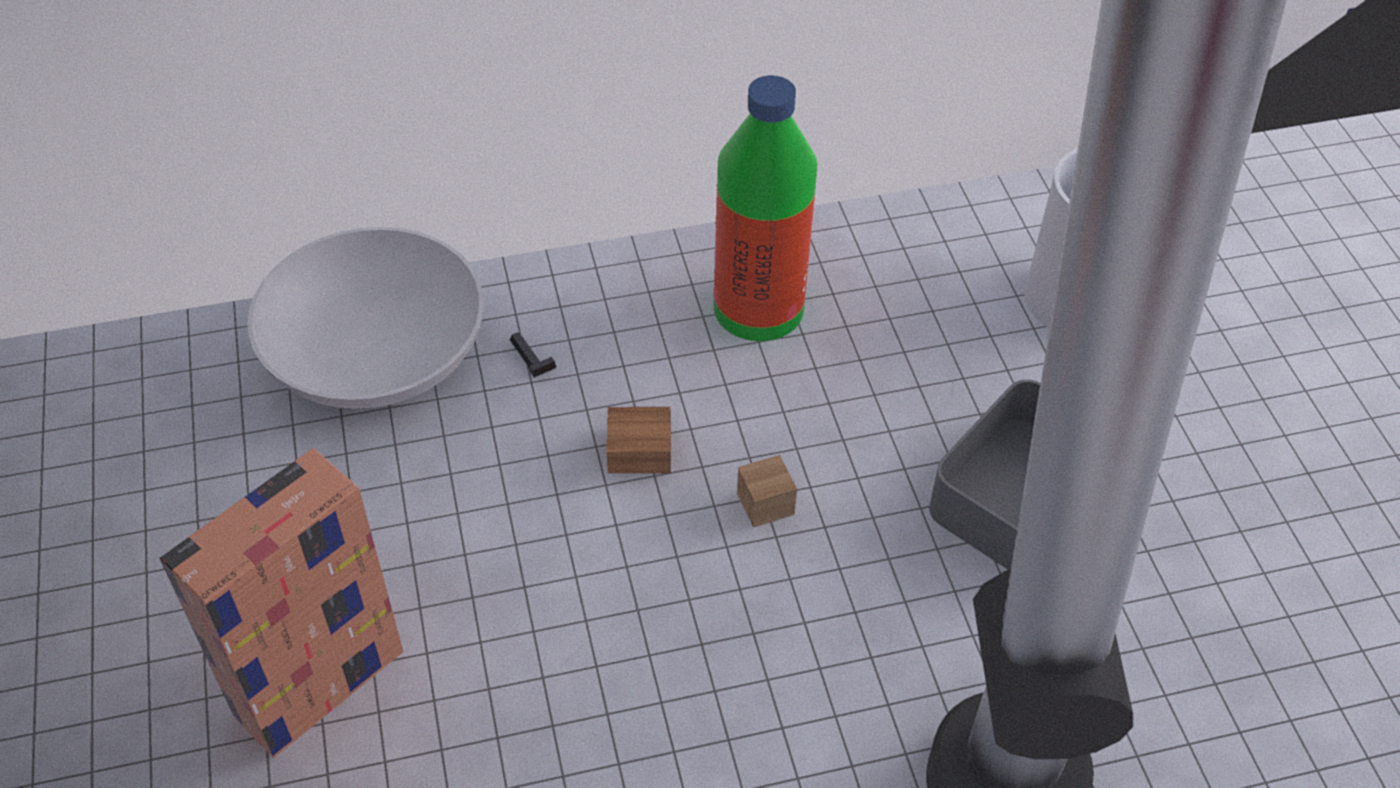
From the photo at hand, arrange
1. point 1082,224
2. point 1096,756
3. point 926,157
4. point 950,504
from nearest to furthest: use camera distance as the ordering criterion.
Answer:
1. point 1082,224
2. point 1096,756
3. point 950,504
4. point 926,157

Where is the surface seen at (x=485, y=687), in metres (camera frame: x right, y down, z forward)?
(-0.127, 0.174, 0.914)

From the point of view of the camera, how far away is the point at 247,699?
0.83 m

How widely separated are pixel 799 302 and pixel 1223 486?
309 mm

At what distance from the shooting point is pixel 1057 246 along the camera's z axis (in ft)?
3.44

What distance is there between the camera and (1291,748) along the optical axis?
89.5 centimetres

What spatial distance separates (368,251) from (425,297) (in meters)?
0.05

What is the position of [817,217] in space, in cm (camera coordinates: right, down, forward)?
(8.9, -13.4, 117.0)

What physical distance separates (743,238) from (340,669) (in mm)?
375

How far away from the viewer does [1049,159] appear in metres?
2.55

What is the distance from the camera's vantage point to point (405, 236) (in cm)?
109.9

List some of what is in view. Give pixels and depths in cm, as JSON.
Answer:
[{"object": "bowl", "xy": [366, 316], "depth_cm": 109.5}, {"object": "bottle", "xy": [764, 217], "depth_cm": 99.6}]

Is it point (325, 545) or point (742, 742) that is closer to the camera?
point (325, 545)

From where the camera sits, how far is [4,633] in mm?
933

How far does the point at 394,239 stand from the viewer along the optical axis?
1.10 metres

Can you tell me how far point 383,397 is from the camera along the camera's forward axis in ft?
3.29

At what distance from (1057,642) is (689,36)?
218.4cm

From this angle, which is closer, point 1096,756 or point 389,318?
point 1096,756
